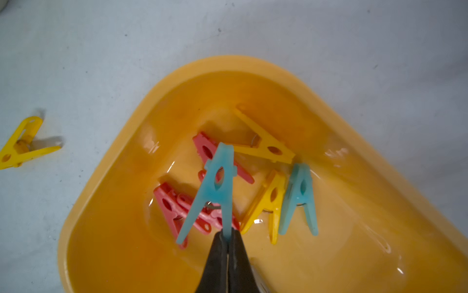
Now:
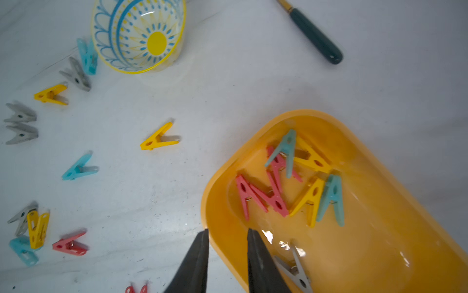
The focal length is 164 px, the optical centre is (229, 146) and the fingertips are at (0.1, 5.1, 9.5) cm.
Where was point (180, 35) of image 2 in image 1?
out of view
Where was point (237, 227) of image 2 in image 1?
[170, 259]
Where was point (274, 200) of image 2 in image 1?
[214, 216]
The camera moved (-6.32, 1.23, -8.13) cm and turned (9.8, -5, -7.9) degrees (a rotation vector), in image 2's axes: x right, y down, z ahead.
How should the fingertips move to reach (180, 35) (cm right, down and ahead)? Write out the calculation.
Match in image 1: out of view, so can't triangulate
Estimated depth: about 20.0 cm
Right of the camera: about -5.9 cm
Down from the camera: about -12.6 cm
From the fingertips = (right, down, depth) - fingertips = (-5.9, -12.6, 20.0) - (0.1, 5.1, 9.5) = (-6.0, -17.7, 10.5) cm
Would the fingertips close on that exact spot? no
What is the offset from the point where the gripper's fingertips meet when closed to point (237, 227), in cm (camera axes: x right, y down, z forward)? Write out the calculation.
Match in image 1: (170, 259)
Lens distortion: small
Without the rotation = (170, 259) rotated by (-9.8, 5, 7.9) degrees = (160, 291)
Shift in x = 160 - 237 = -77 px
Pixels from centre = 160 - 229 = -69 px
Depth = (focal length * move right - pixels from centre * move ahead) / shift = (164 * (-6.32) - (-69) * (-8.13)) / (-77) = (-1036.48 - 560.97) / (-77) = -1597.45 / (-77) = 20.7 cm
Right of the camera: about 1.1 cm
Down from the camera: about 9.5 cm
From the fingertips = (right, down, depth) - fingertips = (1.1, 9.5, 20.7) - (0.1, 5.1, 9.5) = (1.0, 4.4, 11.2) cm
Would the fingertips close on that exact spot? no
